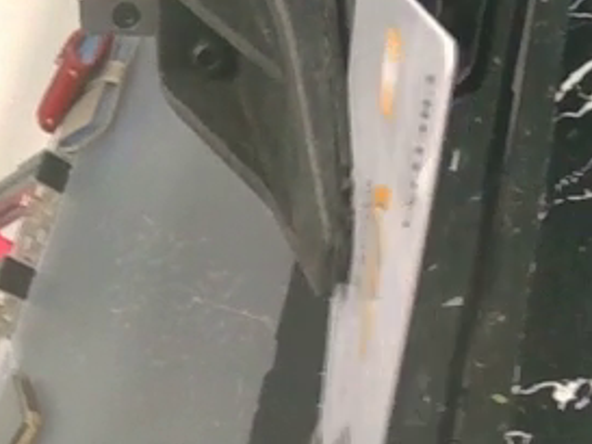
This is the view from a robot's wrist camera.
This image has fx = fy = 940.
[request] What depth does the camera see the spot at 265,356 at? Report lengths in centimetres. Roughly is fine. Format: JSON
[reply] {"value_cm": 47}
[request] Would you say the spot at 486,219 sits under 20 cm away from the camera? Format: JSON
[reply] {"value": false}
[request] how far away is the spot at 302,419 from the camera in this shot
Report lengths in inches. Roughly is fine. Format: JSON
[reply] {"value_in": 17}
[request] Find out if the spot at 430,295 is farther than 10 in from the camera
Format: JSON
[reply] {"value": true}
